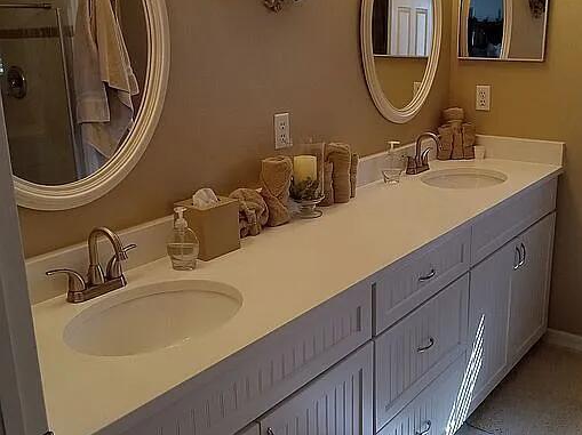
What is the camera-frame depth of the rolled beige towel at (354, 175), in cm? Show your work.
Edges: (355, 153), (351, 198)
Real size parallel to the image plane ≈ 16.2 cm
Size in pixels = √((355 − 351)² + (198 − 153)²) = 45 px
Focal length ≈ 660 px
Depth = focal length × real size ÷ size in pixels = 660 × 16.2 ÷ 45 = 237.6 cm
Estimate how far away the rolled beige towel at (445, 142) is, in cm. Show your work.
Edges: (446, 124), (444, 160)
Real size parallel to the image plane ≈ 16.4 cm
Size in pixels = √((446 − 444)² + (160 − 124)²) = 36 px
Depth = focal length × real size ÷ size in pixels = 660 × 16.4 ÷ 36 = 300.7 cm
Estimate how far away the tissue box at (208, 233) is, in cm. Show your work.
Edges: (221, 198), (221, 256)
Real size parallel to the image plane ≈ 15.5 cm
Size in pixels = 256 − 198 = 58 px
Depth = focal length × real size ÷ size in pixels = 660 × 15.5 ÷ 58 = 176.4 cm
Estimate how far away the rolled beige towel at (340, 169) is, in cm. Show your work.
Edges: (338, 143), (338, 204)
Real size parallel to the image plane ≈ 21.2 cm
Size in pixels = 204 − 143 = 61 px
Depth = focal length × real size ÷ size in pixels = 660 × 21.2 ÷ 61 = 229.4 cm
